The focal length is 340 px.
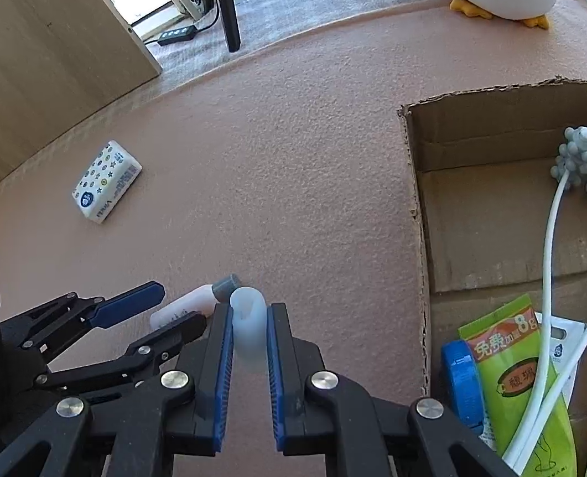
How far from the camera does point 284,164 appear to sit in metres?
0.258

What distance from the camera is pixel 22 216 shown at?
0.402 meters

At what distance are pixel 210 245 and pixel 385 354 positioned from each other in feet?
0.491

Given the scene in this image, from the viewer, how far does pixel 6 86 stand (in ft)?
1.115

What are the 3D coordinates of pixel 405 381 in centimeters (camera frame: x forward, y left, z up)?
(17.6, -6.6, -8.1)

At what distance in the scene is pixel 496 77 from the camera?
21.8 centimetres

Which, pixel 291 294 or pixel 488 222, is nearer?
pixel 488 222

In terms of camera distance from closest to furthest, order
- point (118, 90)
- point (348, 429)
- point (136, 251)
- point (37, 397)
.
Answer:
point (348, 429) < point (37, 397) < point (136, 251) < point (118, 90)

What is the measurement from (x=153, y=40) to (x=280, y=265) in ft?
1.401

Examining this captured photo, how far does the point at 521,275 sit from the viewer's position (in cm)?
16.5

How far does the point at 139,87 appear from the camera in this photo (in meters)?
0.394

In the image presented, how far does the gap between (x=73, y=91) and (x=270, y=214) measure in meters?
0.373

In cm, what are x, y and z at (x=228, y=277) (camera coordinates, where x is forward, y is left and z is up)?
(23.2, 4.4, -2.7)

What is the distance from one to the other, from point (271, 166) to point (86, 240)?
21.8cm

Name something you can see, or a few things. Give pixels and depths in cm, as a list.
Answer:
- green printed pouch (518,389): 13.2 cm
- box (419,229): 13.9 cm

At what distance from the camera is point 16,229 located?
1.301 feet

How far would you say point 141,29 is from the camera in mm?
439

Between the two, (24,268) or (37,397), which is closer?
(37,397)
